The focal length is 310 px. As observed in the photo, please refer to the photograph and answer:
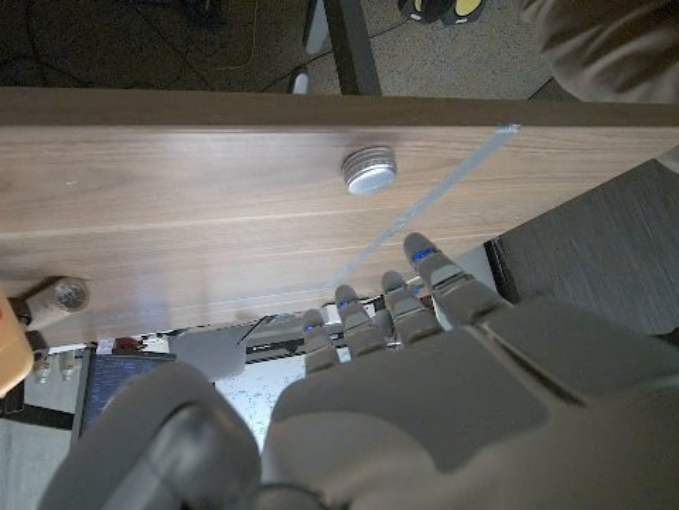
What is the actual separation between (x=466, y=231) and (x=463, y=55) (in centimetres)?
126.3

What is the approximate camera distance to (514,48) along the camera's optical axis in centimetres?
148.8

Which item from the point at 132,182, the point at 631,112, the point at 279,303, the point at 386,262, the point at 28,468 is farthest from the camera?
the point at 28,468

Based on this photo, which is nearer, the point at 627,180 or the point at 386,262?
the point at 386,262

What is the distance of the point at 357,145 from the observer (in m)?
0.215

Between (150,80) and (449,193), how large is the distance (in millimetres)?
1216

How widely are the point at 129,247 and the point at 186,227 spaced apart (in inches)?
2.53

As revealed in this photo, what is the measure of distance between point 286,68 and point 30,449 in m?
2.044

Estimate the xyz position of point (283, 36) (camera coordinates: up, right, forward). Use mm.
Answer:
(691, -201, 1100)

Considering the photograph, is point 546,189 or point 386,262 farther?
point 386,262

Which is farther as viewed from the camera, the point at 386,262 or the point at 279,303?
the point at 279,303

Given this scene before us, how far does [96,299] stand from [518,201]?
554 mm

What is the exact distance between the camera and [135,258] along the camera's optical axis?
302mm

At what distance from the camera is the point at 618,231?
1.506 m

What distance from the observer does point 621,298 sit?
1.504 metres

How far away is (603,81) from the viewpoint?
0.717m

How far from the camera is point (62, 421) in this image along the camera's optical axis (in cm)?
82.9

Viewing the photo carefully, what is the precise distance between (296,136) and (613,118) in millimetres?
256

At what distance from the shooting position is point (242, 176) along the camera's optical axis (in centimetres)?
21.7

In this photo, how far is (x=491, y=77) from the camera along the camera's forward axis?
1.599m

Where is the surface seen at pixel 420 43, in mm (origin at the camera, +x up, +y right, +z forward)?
(756, 305, 1315)

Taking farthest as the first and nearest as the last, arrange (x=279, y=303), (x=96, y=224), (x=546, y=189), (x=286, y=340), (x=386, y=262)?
(x=286, y=340) > (x=279, y=303) > (x=386, y=262) > (x=546, y=189) > (x=96, y=224)

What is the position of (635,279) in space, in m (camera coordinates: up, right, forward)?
(-0.100, 1.198, 1.454)
